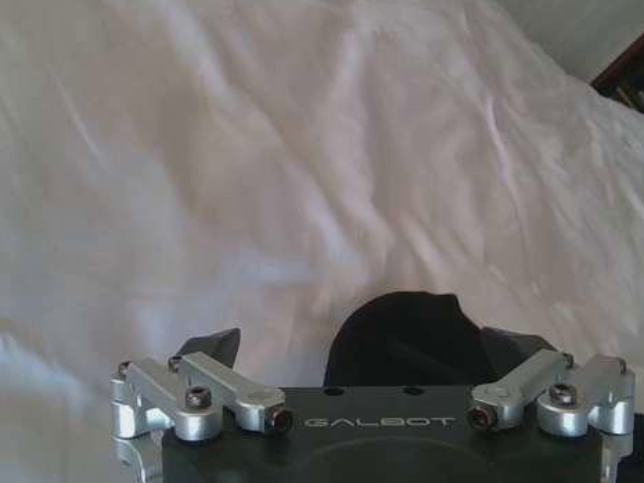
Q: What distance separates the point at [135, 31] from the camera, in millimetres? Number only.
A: 328
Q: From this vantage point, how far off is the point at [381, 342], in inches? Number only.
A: 11.3
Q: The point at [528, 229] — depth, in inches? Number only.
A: 20.2
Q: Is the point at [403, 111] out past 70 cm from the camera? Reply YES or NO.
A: NO
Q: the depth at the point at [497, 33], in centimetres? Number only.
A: 109.4
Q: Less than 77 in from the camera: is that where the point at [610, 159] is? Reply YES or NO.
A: YES
